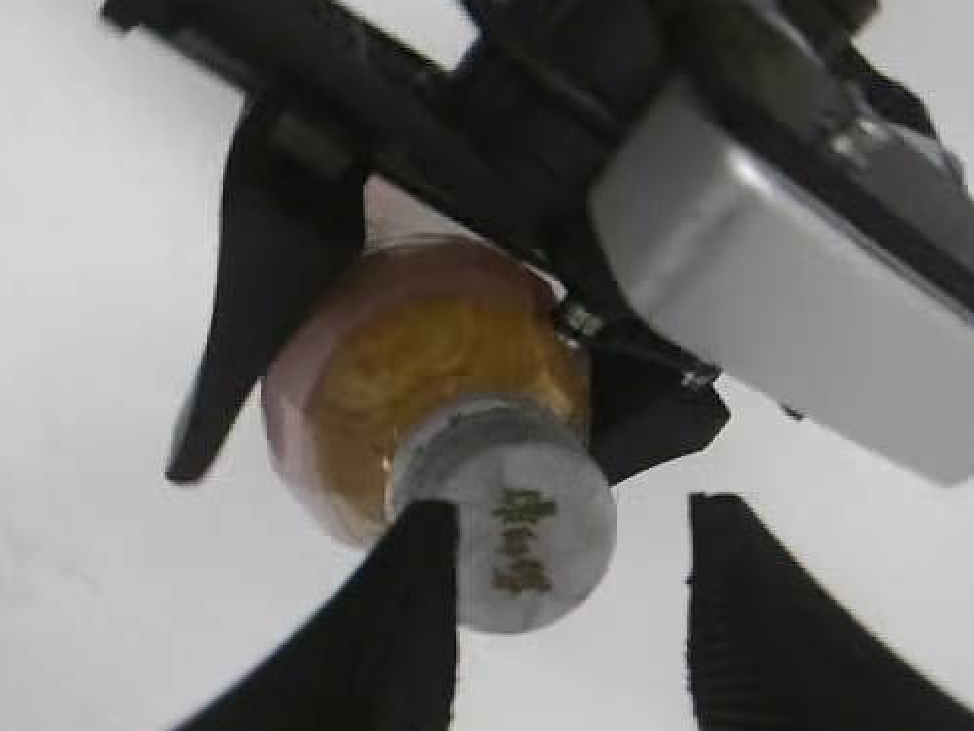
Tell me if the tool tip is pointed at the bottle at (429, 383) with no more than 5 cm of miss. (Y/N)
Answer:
Y
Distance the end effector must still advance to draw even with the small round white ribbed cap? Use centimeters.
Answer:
Close to 1.9 cm.
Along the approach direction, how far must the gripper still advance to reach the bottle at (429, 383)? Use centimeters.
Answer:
5.4 cm ahead.
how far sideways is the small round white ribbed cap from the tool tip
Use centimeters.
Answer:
My estimate is 0.6 cm left.
